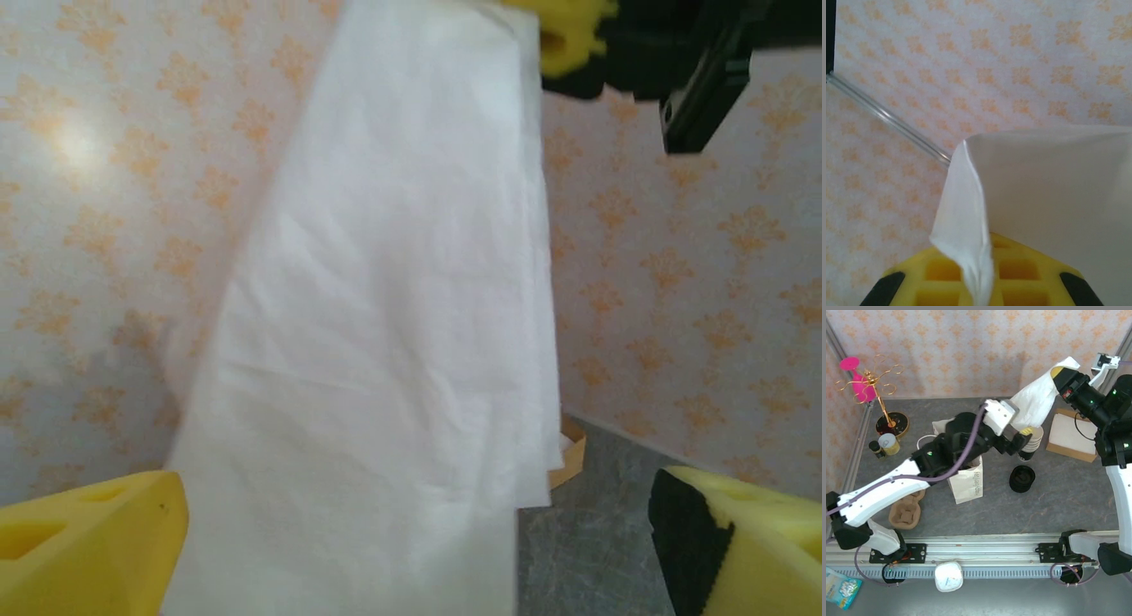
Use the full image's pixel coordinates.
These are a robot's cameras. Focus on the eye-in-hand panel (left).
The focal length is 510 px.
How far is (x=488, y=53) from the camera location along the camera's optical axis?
0.420 feet

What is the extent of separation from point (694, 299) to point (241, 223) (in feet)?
1.815

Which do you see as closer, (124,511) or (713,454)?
(124,511)

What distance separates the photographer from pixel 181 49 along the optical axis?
0.529 m

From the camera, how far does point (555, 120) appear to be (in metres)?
0.589

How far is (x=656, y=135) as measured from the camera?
52.2 cm

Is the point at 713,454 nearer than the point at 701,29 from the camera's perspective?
No

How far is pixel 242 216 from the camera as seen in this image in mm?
639

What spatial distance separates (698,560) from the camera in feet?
0.253

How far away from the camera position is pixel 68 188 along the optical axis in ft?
1.614

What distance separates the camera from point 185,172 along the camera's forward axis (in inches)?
22.48

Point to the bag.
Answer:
(385, 385)

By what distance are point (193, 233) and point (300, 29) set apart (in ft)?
0.937

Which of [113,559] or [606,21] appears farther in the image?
[606,21]

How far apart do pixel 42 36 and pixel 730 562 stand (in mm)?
594

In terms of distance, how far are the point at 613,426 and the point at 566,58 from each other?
690mm

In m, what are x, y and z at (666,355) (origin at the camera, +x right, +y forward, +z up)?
(0.329, 0.632, -0.057)

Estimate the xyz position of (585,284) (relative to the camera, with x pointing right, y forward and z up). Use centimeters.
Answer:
(23.7, 66.4, 3.3)
